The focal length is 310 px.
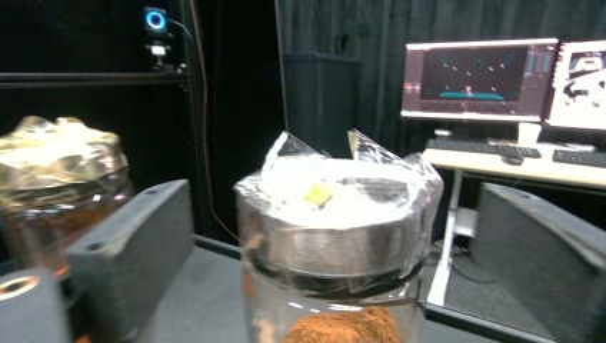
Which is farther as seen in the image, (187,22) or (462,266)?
(462,266)

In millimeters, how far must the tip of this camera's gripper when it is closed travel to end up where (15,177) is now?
127

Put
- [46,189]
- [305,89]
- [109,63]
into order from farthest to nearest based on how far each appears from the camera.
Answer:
1. [305,89]
2. [109,63]
3. [46,189]

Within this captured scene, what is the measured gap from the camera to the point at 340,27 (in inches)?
83.18

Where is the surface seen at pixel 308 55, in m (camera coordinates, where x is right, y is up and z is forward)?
(0.027, 0.584, 1.561)

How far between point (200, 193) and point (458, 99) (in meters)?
1.410

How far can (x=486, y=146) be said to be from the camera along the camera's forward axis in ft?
4.994

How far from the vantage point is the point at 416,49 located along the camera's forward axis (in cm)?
171.3

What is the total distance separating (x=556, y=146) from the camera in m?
1.496

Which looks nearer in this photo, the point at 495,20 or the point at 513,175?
the point at 513,175

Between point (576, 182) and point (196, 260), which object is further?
point (576, 182)

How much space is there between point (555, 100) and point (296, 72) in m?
1.251

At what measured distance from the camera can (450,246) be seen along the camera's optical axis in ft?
6.091

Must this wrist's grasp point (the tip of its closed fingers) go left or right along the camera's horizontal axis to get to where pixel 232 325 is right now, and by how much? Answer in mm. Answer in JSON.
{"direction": "left", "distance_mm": 47}

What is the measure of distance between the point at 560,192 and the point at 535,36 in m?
0.773

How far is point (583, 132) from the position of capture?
1.470 meters

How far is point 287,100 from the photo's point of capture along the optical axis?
65.16 inches

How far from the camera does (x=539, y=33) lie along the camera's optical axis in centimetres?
158.6

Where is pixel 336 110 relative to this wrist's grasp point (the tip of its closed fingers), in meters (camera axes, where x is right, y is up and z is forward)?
(0.194, 0.366, 1.740)

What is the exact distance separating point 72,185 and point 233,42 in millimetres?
1192

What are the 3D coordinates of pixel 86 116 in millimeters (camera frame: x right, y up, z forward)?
(-706, 179, 1008)

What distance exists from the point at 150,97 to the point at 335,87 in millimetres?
995

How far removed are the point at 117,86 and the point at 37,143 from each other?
111.8 centimetres

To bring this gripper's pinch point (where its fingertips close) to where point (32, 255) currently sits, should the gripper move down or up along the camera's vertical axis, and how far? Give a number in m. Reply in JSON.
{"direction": "down", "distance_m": 0.031}

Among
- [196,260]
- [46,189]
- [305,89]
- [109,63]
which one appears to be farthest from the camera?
[305,89]

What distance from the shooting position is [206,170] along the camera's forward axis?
1.354m

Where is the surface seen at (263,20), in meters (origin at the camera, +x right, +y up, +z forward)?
(-0.146, 0.565, 1.161)
